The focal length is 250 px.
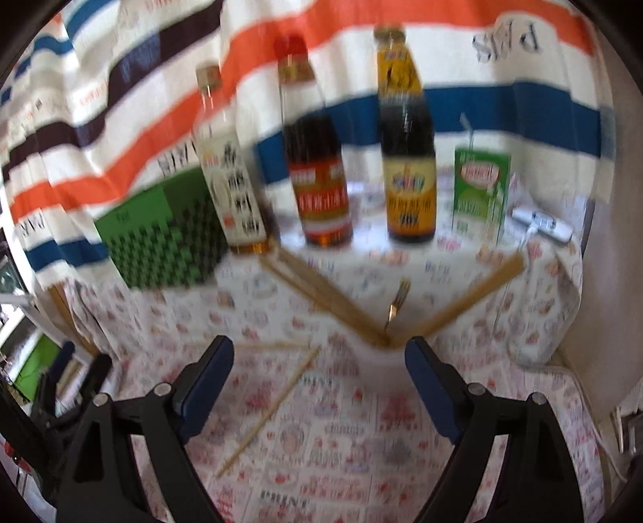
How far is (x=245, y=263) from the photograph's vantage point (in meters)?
0.300

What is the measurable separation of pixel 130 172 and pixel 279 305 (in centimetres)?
32.4

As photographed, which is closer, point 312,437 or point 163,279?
point 312,437

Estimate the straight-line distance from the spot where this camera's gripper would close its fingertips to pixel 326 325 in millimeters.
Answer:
200

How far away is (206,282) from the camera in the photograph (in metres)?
0.305

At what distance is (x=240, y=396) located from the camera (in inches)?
11.64

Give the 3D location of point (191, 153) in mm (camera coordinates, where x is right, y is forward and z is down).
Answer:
(-207, 324, -189)

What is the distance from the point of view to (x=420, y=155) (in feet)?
0.673

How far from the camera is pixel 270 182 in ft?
0.956

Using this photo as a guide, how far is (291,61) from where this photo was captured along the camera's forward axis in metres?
0.182

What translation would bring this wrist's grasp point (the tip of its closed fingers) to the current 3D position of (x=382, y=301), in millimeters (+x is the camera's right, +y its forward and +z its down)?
(74, 159, -1)

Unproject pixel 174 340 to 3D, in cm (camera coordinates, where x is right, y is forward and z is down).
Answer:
(-28.1, 40.2, 13.3)

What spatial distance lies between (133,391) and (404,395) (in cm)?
44.3

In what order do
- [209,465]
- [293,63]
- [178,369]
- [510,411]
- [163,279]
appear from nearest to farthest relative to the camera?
[510,411], [293,63], [209,465], [163,279], [178,369]

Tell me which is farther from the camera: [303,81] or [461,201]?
[461,201]

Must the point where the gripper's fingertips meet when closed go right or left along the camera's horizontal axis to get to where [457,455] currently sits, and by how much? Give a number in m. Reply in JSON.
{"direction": "right", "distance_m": 0.035}

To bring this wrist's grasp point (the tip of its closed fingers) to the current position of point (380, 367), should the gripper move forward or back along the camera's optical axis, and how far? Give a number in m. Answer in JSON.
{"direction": "forward", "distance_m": 0.093}

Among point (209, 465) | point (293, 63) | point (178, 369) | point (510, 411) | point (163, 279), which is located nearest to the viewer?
point (510, 411)

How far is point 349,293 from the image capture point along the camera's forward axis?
29.2 centimetres

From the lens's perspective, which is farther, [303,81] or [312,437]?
[312,437]

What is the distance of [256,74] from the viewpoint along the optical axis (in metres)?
0.204

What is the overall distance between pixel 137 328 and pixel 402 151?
0.550 meters

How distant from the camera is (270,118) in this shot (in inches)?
9.35

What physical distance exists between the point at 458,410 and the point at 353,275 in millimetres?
219

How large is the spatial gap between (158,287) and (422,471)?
1.322ft

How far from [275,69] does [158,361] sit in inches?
19.35

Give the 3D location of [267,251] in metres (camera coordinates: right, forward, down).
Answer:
(-0.066, 0.309, -0.026)
